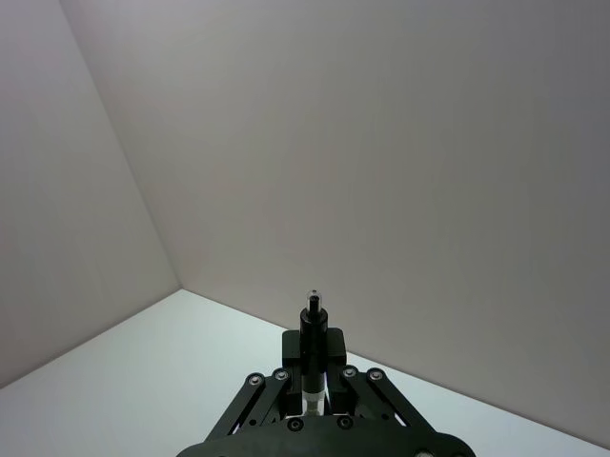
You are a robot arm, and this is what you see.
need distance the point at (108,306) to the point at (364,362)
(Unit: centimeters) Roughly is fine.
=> 53
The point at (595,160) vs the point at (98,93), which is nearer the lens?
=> point at (595,160)
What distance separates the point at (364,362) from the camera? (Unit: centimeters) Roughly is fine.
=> 50
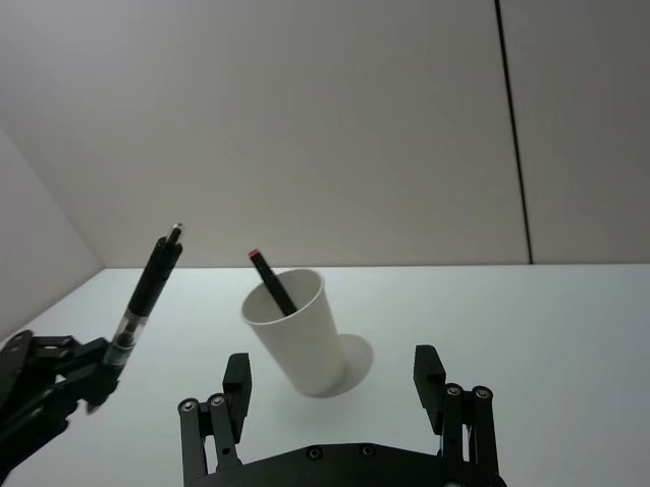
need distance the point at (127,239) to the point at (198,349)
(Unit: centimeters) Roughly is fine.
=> 37
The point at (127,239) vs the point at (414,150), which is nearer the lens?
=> point at (414,150)
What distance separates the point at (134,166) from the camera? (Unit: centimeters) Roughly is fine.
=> 66
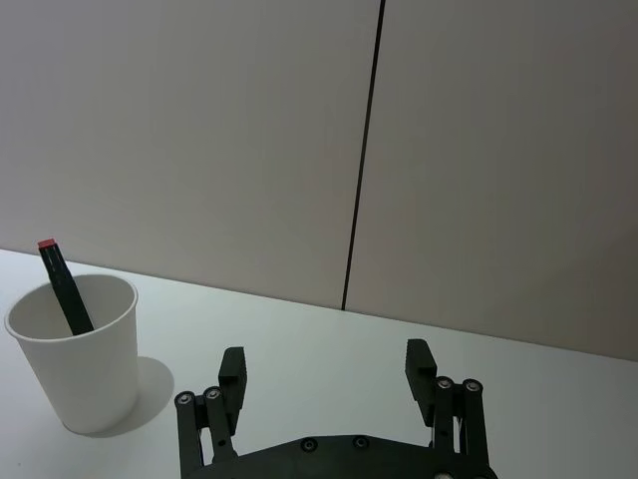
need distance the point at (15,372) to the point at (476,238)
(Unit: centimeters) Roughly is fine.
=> 54
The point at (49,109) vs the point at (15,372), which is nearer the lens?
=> point at (15,372)
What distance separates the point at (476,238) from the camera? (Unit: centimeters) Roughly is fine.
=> 49
